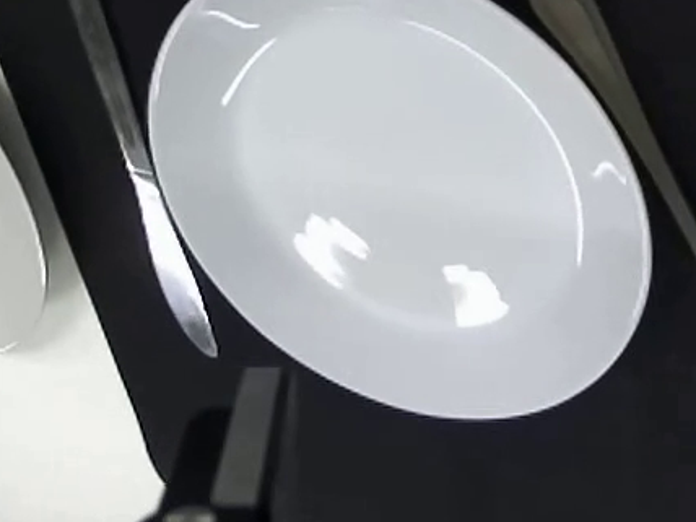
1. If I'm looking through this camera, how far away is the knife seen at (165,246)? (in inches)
Somewhere near 19.1 in.
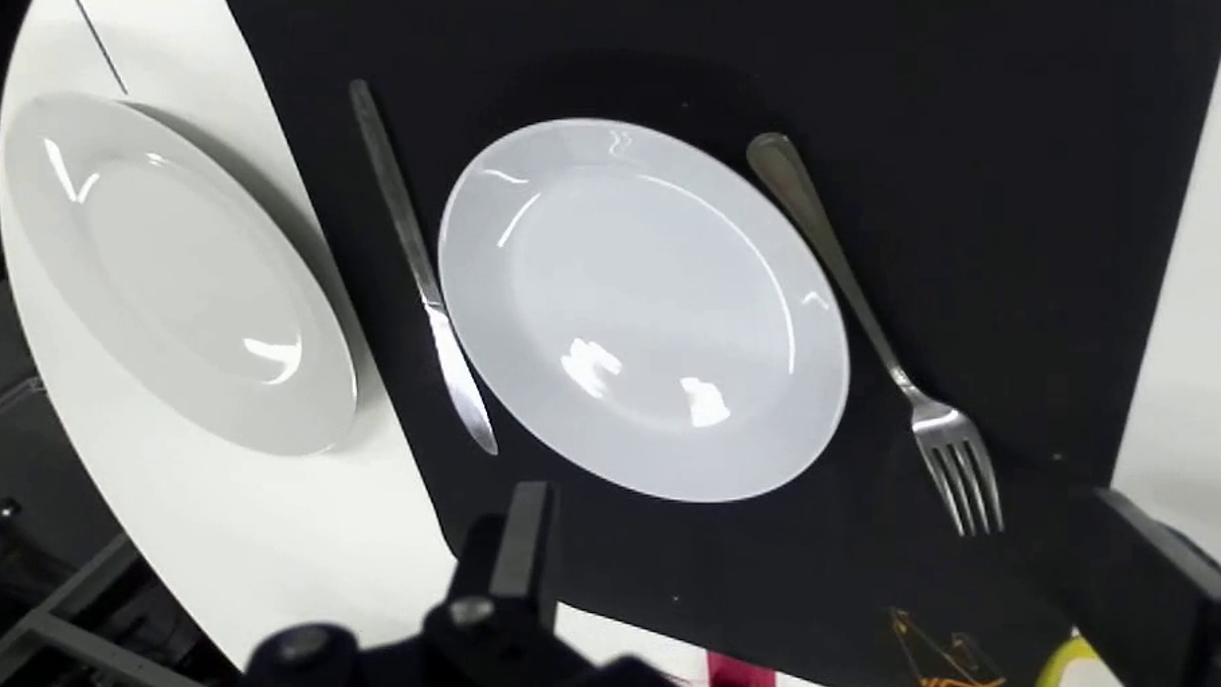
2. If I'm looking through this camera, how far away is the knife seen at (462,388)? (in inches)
Somewhere near 19.7 in.
